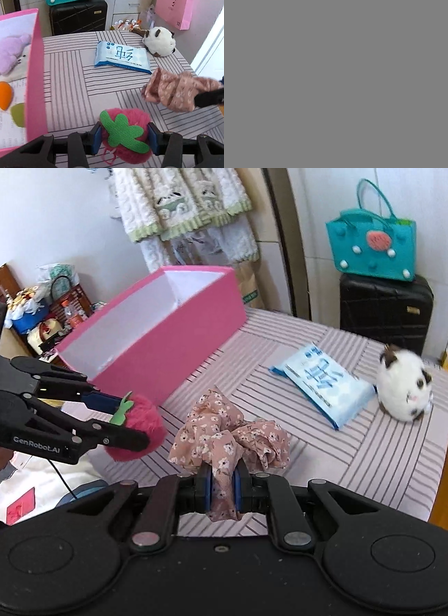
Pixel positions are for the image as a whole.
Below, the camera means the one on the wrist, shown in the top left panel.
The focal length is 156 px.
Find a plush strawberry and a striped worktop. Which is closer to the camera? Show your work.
Plush strawberry: pixel (131, 127), depth ≈ 13.8 cm
Striped worktop: pixel (72, 89), depth ≈ 28.0 cm
Comparison: 13.8 < 28.0
Answer: plush strawberry
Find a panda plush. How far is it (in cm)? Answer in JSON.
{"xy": [159, 41], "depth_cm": 34.2}
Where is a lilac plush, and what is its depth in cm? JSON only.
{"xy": [9, 55], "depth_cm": 23.7}
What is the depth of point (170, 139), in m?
0.094
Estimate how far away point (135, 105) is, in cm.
28.5
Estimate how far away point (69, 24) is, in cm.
79.9
